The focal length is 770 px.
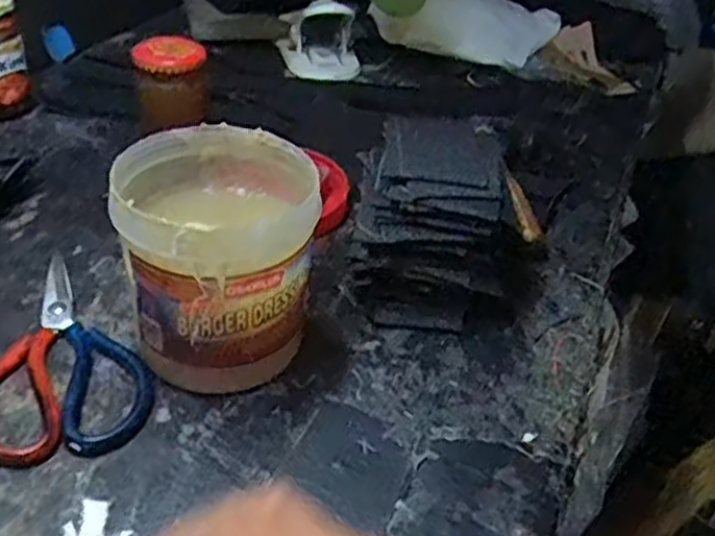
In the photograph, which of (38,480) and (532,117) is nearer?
(38,480)

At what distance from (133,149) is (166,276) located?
0.085 metres

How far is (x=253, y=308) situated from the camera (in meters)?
0.435

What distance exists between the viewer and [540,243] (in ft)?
2.019

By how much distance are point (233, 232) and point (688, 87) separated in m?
0.994

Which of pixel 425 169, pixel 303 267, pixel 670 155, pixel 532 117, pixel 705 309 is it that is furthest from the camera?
pixel 705 309

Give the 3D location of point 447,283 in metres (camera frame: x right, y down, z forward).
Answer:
(0.062, 0.010, 0.524)

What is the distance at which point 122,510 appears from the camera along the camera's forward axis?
1.331 ft

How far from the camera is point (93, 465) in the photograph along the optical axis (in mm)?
428

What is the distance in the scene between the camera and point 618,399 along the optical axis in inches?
48.12

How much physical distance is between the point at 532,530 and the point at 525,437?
66 millimetres

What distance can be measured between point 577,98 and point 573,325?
41.2cm

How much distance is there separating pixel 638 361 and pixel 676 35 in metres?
0.562

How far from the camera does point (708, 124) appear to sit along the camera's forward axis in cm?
123.3

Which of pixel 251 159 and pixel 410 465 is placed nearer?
pixel 410 465

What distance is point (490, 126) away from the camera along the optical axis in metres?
0.717

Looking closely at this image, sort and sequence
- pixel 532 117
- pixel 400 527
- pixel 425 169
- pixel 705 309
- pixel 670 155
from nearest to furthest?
pixel 400 527
pixel 425 169
pixel 532 117
pixel 670 155
pixel 705 309

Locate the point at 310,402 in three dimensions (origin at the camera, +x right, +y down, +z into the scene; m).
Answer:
(-0.030, 0.084, 0.482)

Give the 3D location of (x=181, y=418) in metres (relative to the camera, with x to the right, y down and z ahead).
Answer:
(-0.105, 0.090, 0.460)

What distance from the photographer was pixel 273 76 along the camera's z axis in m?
0.836

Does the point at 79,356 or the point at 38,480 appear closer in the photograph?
the point at 38,480

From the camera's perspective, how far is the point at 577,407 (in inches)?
19.60

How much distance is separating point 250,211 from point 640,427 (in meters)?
1.006
